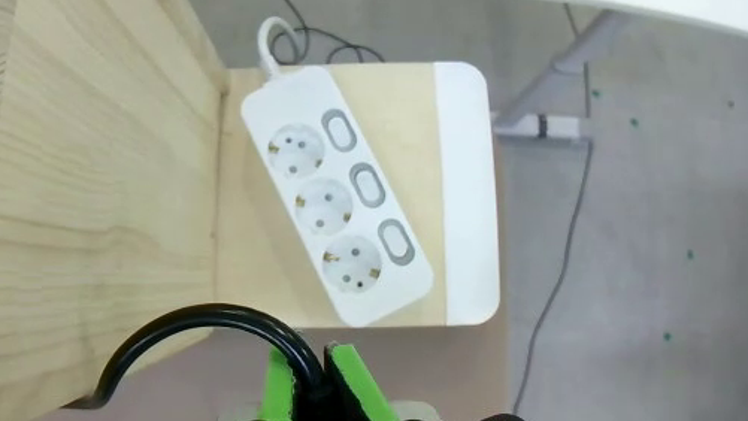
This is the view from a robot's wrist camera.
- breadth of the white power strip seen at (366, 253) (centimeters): 6.6
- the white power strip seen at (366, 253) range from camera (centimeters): 34.4
